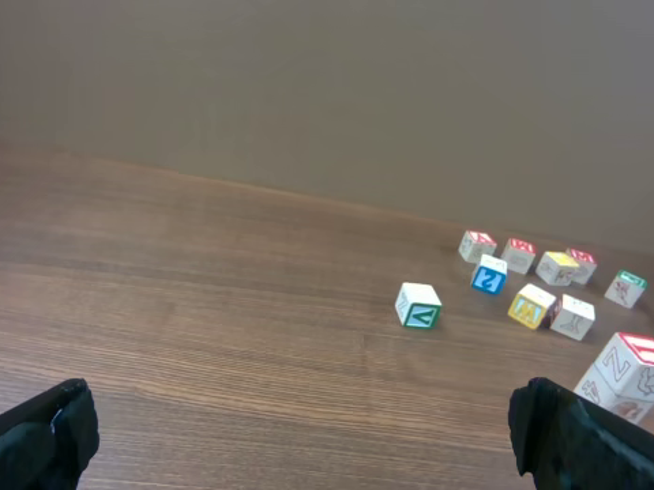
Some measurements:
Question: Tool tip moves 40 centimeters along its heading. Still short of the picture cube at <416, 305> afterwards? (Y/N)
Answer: N

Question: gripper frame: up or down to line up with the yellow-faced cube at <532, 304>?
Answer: down

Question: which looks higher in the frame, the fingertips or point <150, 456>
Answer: the fingertips

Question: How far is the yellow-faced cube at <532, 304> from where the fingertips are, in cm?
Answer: 40.4 centimeters

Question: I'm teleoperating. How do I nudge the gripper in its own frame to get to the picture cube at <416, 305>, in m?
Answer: right 0.093 meters, down 0.148 meters, forward 0.259 meters

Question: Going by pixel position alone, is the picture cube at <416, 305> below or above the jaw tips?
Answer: above

